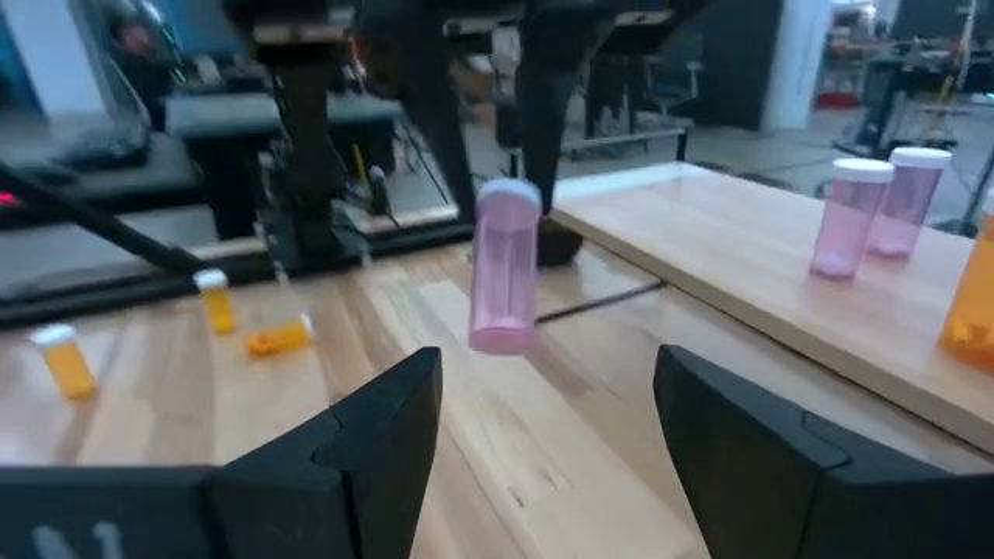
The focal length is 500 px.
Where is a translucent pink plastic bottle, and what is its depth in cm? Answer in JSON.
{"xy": [920, 163], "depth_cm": 27.7}
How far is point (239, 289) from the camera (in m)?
0.631
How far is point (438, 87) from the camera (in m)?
0.184
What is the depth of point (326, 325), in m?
0.539
